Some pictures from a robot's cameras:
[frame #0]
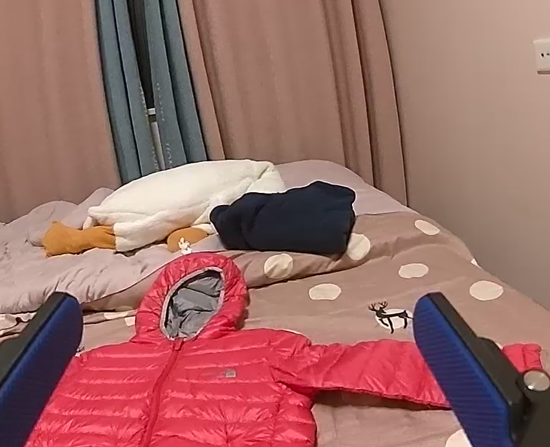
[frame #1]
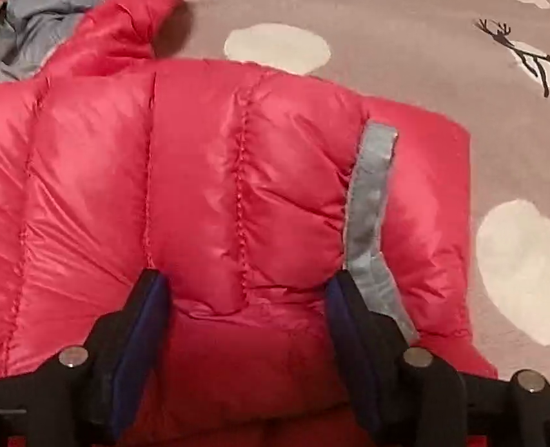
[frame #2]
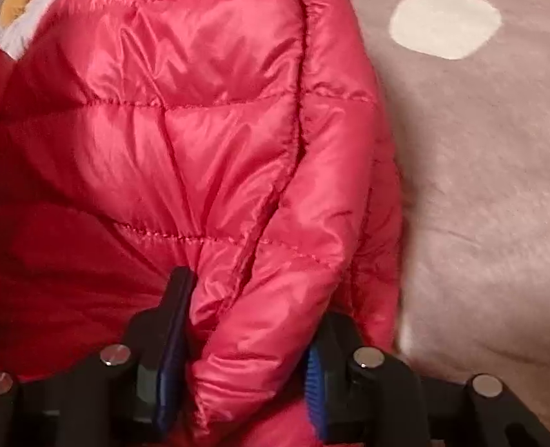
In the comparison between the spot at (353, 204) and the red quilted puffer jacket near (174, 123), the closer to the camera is the spot at (353, 204).
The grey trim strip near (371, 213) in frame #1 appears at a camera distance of 0.1 meters.
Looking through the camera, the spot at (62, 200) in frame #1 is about 0.1 meters away.
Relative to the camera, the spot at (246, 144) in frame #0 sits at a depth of 1.6 meters.
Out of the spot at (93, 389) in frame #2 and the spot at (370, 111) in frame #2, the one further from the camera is the spot at (370, 111) in frame #2.
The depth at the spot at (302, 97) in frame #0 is 1.6 meters.
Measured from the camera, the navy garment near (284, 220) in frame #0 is 0.9 meters away.
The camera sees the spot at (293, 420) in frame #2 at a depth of 0.1 meters.
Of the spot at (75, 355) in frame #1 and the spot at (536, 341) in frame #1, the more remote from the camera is the spot at (536, 341) in frame #1.
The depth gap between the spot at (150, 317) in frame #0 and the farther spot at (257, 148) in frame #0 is 0.9 meters.
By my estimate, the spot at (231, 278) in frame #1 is 0.1 meters from the camera.
